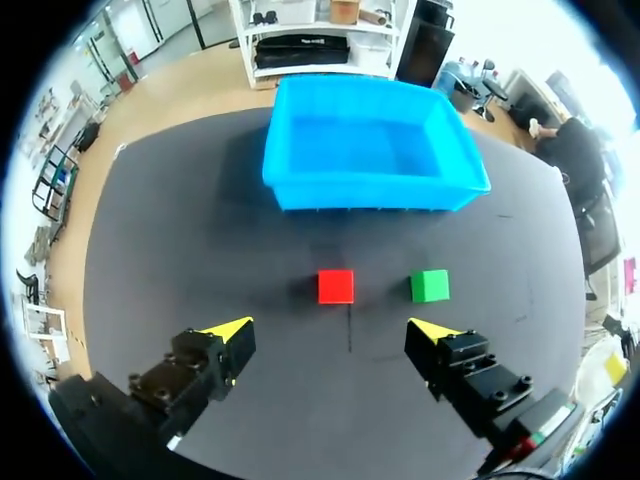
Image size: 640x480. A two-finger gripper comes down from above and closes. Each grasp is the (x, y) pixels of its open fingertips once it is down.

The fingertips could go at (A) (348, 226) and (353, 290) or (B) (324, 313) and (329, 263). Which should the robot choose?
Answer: B

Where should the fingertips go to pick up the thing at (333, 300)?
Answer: [[307, 288], [361, 288]]

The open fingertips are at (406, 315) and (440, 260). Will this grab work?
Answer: Yes

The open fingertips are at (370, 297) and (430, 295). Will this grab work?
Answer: No

